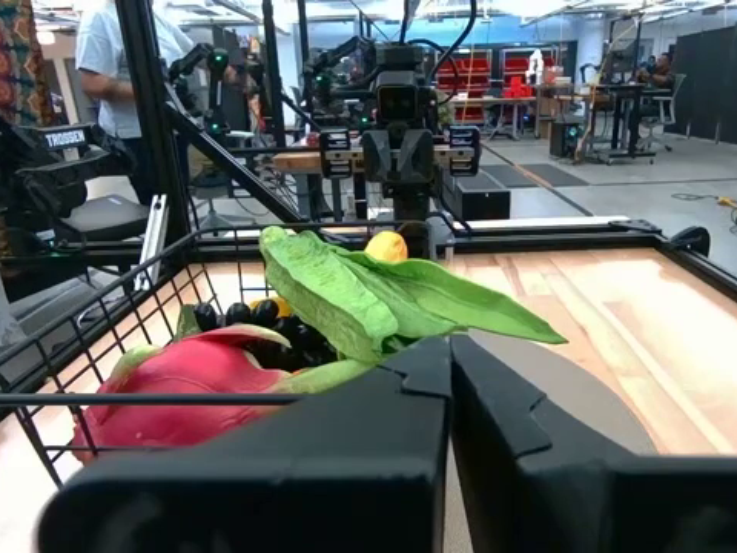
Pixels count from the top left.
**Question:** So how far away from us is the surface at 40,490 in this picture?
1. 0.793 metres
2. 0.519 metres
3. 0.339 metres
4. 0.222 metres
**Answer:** 3. 0.339 metres

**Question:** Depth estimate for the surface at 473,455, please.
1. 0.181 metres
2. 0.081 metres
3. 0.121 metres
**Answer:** 2. 0.081 metres

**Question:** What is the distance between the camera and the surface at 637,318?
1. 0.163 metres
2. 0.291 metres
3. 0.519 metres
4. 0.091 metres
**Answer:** 3. 0.519 metres

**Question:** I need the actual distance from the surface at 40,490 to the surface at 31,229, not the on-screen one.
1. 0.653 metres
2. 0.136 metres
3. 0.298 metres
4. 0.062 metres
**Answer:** 1. 0.653 metres

